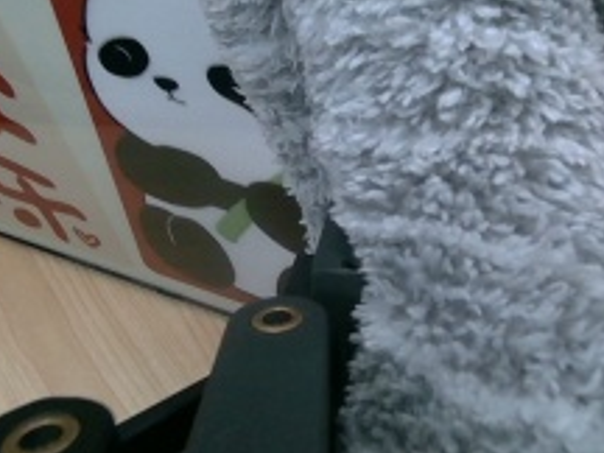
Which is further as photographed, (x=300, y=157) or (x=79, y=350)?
(x=79, y=350)

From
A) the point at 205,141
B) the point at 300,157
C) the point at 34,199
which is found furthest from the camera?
the point at 34,199

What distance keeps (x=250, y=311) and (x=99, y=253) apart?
0.682ft

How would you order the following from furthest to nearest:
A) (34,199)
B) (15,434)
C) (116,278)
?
(116,278), (34,199), (15,434)

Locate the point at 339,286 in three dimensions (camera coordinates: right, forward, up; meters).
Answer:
(0.005, 0.079, -0.008)

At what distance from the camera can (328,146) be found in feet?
0.25

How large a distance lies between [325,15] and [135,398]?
0.724ft

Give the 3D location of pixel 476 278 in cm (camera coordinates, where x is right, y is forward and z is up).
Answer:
(2.0, 6.8, -0.6)

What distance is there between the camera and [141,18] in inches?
6.05

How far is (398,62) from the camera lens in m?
0.07

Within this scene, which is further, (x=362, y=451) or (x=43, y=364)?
(x=43, y=364)

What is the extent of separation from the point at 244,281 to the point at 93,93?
83 mm

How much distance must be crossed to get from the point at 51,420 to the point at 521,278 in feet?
0.17

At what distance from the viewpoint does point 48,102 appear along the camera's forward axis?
0.20m

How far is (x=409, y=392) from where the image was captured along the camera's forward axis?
0.07m

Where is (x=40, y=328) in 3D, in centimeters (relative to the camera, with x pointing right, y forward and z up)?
(-10.9, 28.7, -4.3)

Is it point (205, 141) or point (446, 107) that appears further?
point (205, 141)

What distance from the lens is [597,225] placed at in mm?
66

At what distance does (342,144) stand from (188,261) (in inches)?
6.86

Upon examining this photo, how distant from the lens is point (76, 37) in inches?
6.75

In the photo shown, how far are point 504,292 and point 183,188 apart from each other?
15.0 cm

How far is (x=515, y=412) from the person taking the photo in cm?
6.5

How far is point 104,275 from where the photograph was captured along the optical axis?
0.949ft
